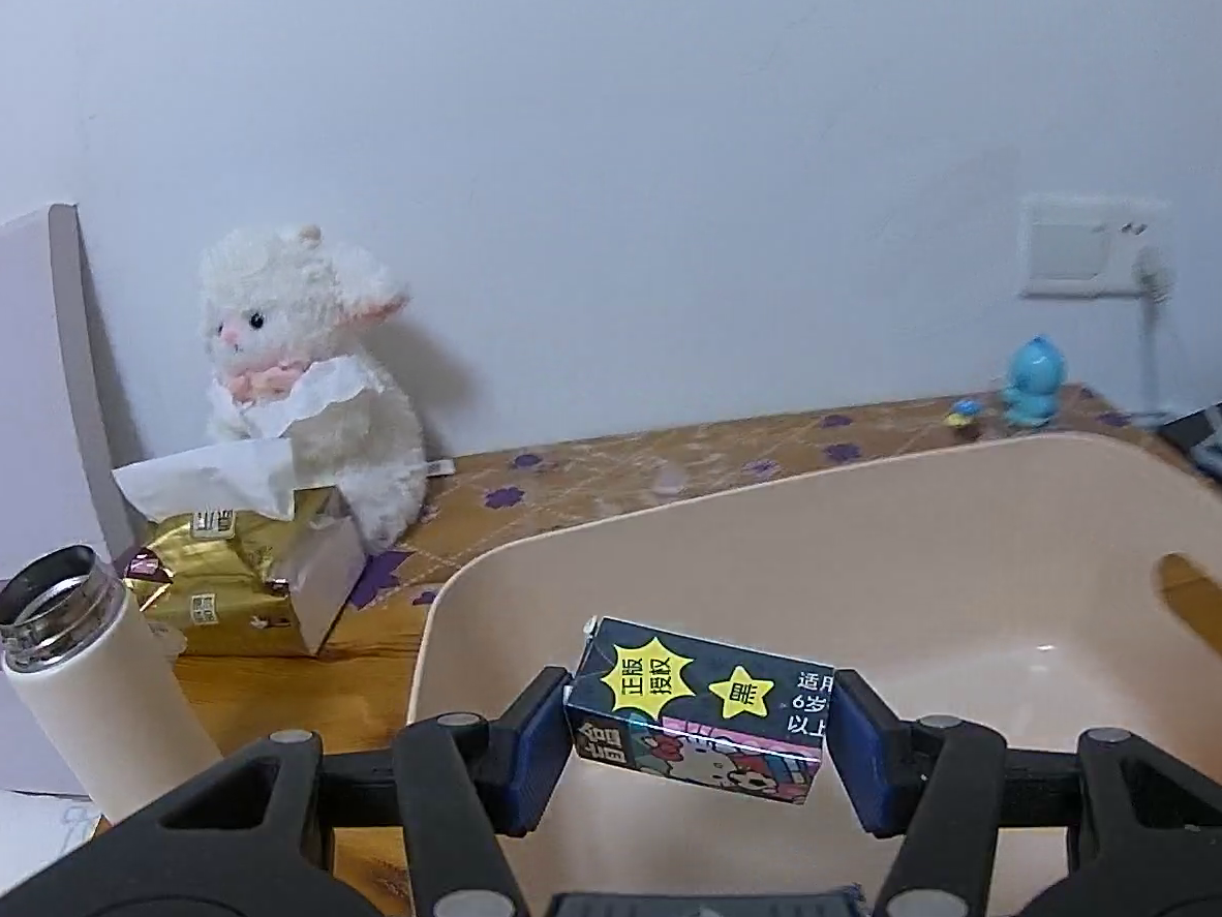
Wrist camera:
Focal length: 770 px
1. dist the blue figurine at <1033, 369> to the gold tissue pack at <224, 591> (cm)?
Estimated: 58.3 cm.
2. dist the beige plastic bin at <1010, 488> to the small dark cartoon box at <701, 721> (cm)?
Estimated: 23.6 cm.
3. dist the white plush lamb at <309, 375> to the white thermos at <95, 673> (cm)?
Estimated: 27.4 cm.
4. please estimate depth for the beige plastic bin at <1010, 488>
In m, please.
Its depth is about 0.321 m.
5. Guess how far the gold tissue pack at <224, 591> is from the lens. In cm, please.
That's 37.8 cm.
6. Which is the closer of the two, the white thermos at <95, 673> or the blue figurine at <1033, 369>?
Pretty sure it's the white thermos.
